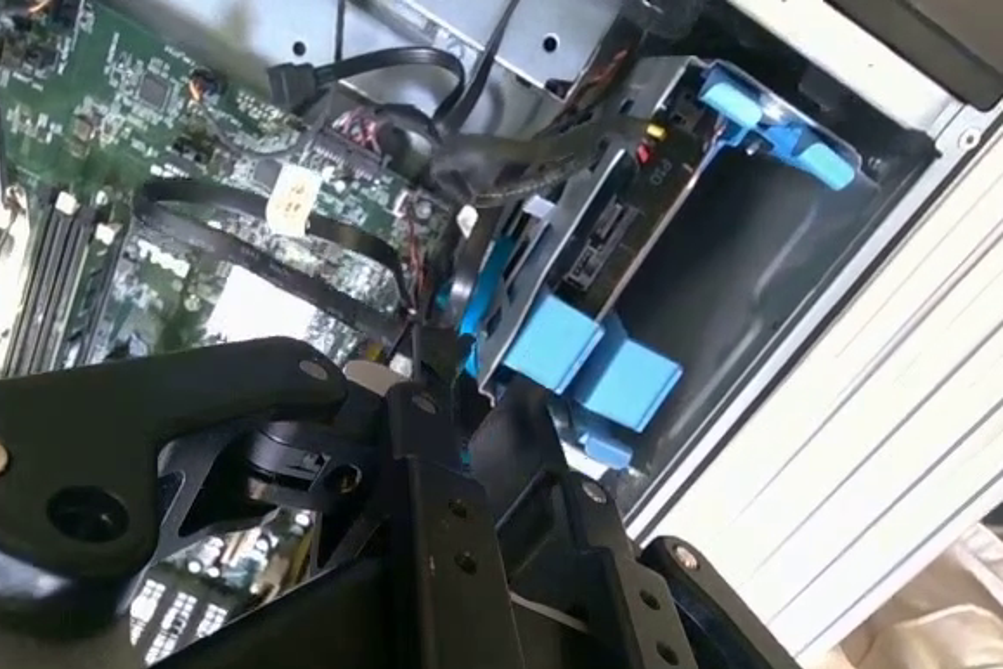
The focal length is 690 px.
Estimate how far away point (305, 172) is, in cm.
21.4
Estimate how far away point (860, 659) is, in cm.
62.9
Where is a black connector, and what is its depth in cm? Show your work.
Pixel: (293, 82)
Opposite edges: (271, 89), (317, 83)
Span in the image = sqrt((317 - 271)^2 + (89 - 83)^2) = 46 px
Actual span: about 1.9 cm
Depth = focal length * actual span / span in the image = 690 * 1.9 / 46 = 28.5 cm
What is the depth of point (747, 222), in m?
0.26
